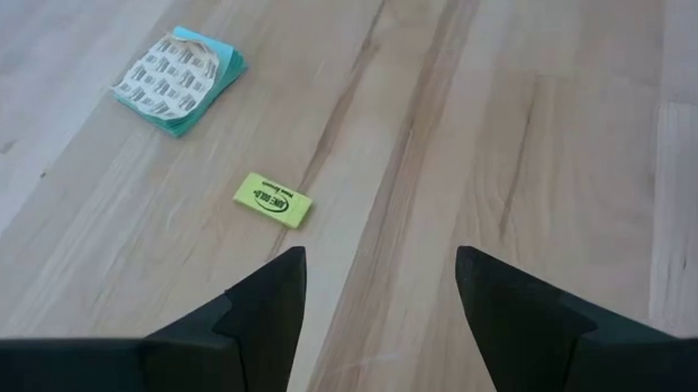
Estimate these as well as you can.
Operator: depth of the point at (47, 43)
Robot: It's about 12.9 inches away.
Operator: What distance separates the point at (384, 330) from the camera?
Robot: The camera is 7.2 inches from the point at (384, 330).
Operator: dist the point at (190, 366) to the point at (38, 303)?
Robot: About 9.8 inches, straight-line.
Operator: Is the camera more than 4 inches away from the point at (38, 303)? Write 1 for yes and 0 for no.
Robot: 1
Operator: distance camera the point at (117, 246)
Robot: Approximately 9.0 inches.
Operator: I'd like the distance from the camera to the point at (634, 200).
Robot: I'd say 7.4 inches.
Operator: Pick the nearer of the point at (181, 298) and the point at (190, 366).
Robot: The point at (190, 366) is nearer.
